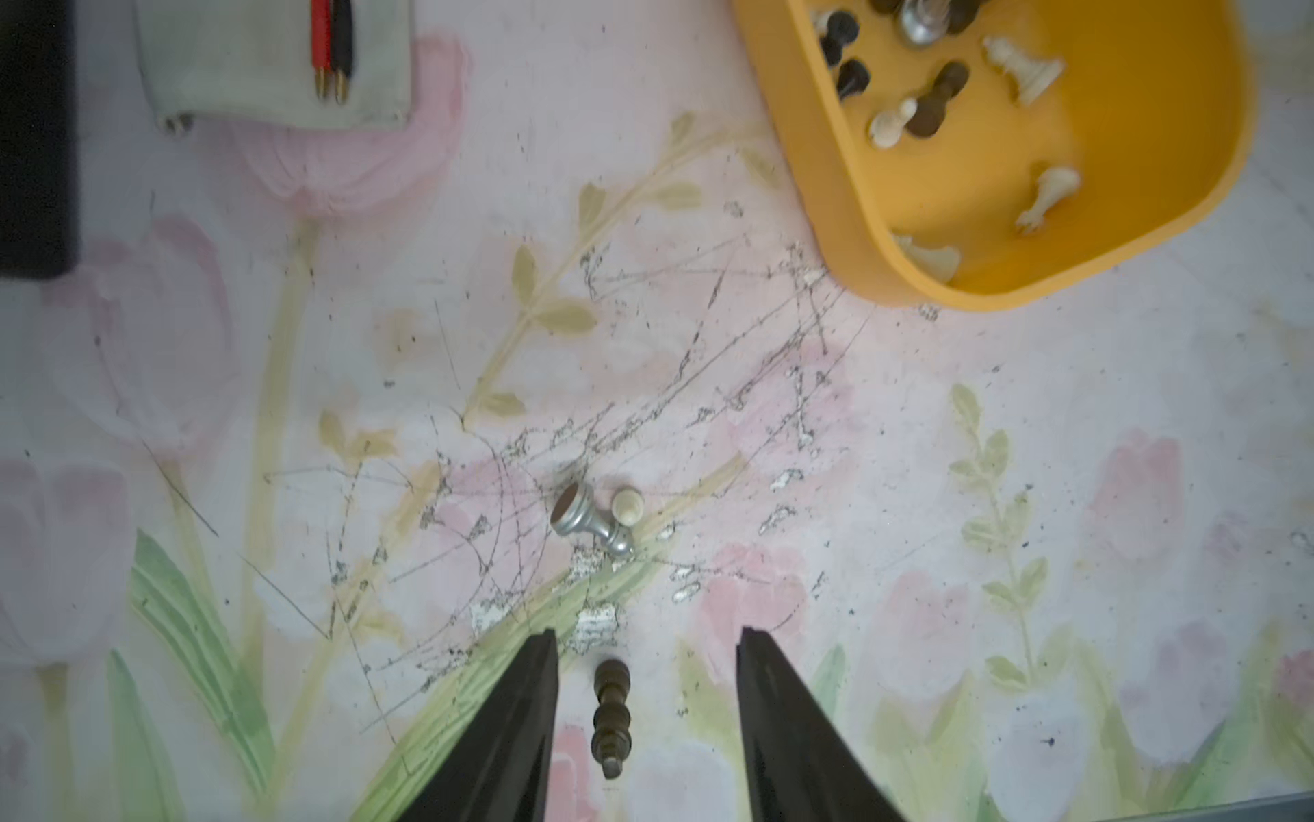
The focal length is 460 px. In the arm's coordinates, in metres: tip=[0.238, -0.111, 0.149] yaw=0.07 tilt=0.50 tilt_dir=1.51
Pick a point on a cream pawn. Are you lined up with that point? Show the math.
Cream pawn: pixel (626, 506)
Where the gripper would land: (629, 517)
Offset right in the image ≈ -0.002 m
Offset up in the image ≈ 0.005 m
Image right, in the arm's axes = (cos(yaw), sin(yaw)) = (cos(0.07), sin(0.07)) = (0.998, 0.070)
Image up, in the arm's axes = (-sin(yaw), cos(yaw)) = (-0.070, 0.998)
Move = offset right * image right + offset up * image up = -0.002 * (0.998, 0.070) + 0.005 * (-0.070, 0.998) = (-0.002, 0.005) m
New position = tip + move = (0.238, -0.111) + (-0.002, 0.005) = (0.236, -0.106) m
Length of the move = sqrt((-0.002)^2 + 0.005^2) = 0.005 m
Lined up (within 0.02 m)? 0.005 < 0.02, so yes
